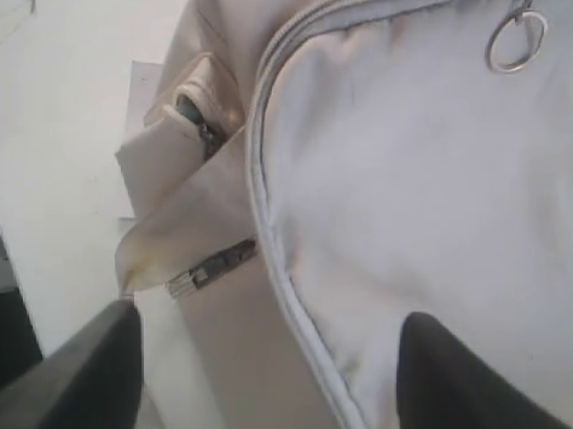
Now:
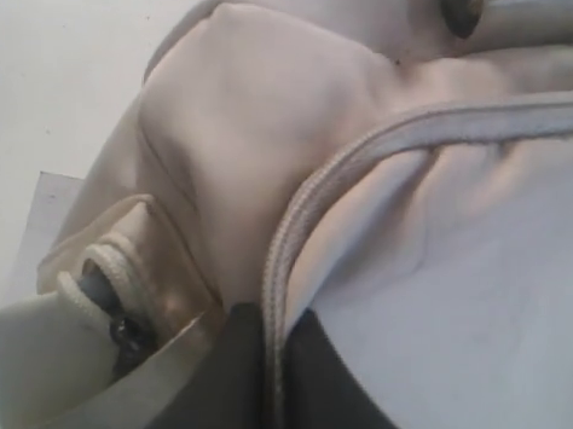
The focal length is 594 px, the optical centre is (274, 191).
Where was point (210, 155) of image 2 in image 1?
[237, 24]
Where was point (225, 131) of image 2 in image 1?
[244, 8]
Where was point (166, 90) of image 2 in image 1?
out of view
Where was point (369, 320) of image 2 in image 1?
[343, 116]
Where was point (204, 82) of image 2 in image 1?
out of view
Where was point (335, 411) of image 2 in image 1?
on the gripper
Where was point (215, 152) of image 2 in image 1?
[240, 22]
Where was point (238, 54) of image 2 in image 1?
out of view
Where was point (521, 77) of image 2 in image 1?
out of view
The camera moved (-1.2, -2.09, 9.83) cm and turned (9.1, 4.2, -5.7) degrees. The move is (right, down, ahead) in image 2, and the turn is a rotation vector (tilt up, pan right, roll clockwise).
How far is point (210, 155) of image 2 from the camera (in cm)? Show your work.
Same point in image 1: (237, 24)
Lens distortion: small
With the camera's turn undone = (237, 24) rotated by (-9.1, -4.2, 5.7) degrees = (207, 117)
Disparity in y = 117 - 155 = -38 px
Pixels from centre = 117 - 191 = -74 px
Depth = (focal length × move down - pixels from centre × move ahead) / disparity = (594 × (-2.09) - (-74) × 9.83) / (-38) = (-1241.46 - (-727.42)) / (-38) = -514.04 / (-38) = 13.5 cm
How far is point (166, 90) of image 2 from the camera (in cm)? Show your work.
Same point in image 1: out of view, so can't triangulate
Depth ≈ 14.6 cm
